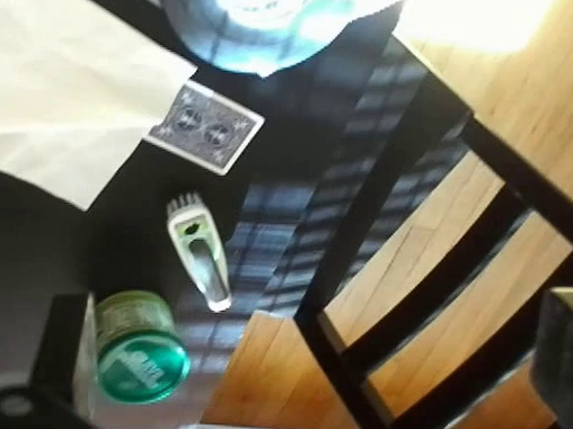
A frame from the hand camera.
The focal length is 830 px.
- What's the length of the vector from the spot at pixel (274, 161) to the spot at pixel (333, 345), in cm? Format: JSON
- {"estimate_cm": 55.1}
- Checking: how far is the spot at pixel (413, 66) from my camera right now, in cm? Format: JSON
- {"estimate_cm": 111.0}
- Is the spot at pixel (5, 34) nearer than 30cm to the camera or not? Format: JSON
- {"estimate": false}
- The spot at pixel (274, 161) — depth, in cm? Format: JSON
- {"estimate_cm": 74.0}
- Which one is deeper in the image, the spot at pixel (160, 244) or the spot at pixel (389, 217)? Format: JSON
- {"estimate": "spot at pixel (389, 217)"}
- Estimate how far from the lens the spot at pixel (333, 345) is. [cm] Format: JSON
- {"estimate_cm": 123.1}
